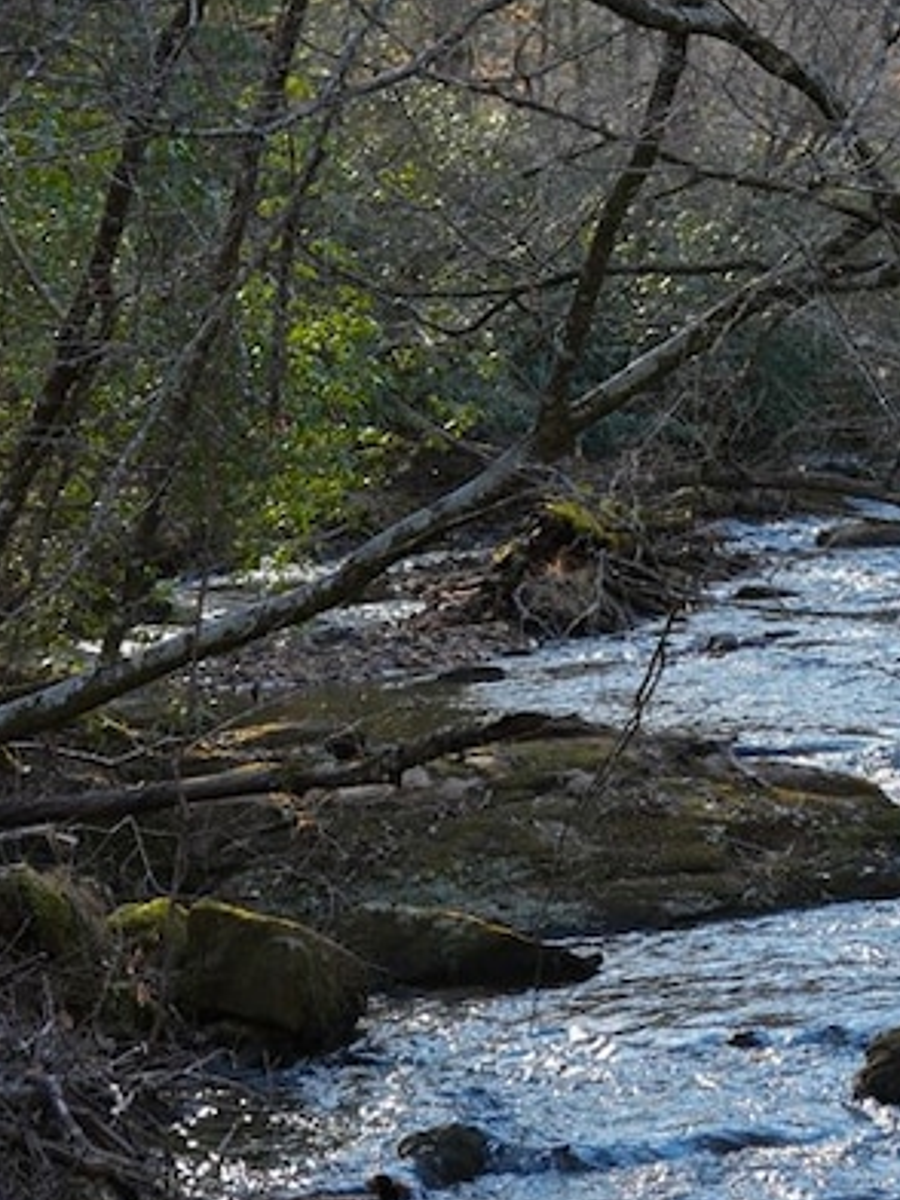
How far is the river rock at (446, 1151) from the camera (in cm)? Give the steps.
Edge pixels: (401, 1160), (491, 1138)
Real span: about 23.6 cm
Span in the image = sqrt((491 - 401)^2 + (1160 - 1138)^2) = 93 px
Focal length: about 2980 px
Distance = focal length * real span / span in the image = 2980 * 23.6 / 93 = 756.2 cm
